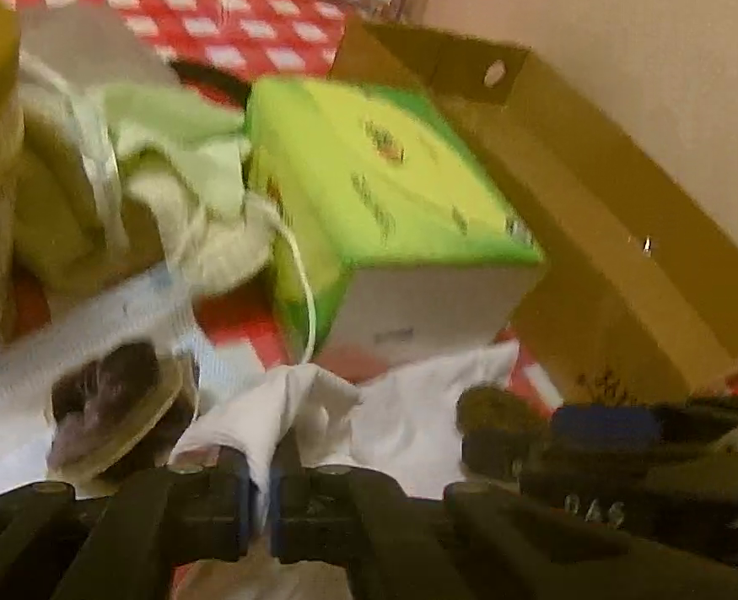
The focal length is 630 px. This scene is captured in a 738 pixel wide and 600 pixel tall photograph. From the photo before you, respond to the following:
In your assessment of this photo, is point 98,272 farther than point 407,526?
Yes

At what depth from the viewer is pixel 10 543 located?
66mm

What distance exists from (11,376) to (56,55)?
0.465 ft

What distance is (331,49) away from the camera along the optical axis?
53.3 centimetres

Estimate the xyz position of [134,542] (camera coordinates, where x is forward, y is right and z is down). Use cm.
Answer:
(7.2, -2.9, 3.1)

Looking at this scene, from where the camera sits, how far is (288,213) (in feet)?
0.846

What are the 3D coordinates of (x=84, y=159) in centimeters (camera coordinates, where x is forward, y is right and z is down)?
(20.2, -9.9, -5.0)

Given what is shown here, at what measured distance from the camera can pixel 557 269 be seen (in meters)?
0.323

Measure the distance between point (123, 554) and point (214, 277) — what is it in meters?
0.185

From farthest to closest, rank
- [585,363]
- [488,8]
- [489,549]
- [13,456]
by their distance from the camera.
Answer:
[488,8], [585,363], [13,456], [489,549]

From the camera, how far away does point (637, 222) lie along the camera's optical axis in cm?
49.5

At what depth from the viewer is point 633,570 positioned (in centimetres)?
6.7

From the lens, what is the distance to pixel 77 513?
0.082 metres

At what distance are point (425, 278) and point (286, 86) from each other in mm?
120

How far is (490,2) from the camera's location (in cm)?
58.9

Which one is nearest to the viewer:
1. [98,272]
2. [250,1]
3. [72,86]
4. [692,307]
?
[72,86]

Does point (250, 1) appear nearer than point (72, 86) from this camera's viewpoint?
No

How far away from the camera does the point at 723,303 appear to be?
440 mm

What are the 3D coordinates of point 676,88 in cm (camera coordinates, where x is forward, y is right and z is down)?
(45.0, 25.8, -16.7)

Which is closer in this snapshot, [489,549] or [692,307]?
[489,549]

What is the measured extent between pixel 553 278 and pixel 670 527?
0.191 meters

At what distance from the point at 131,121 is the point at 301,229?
84 millimetres

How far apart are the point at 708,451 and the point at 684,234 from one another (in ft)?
1.083
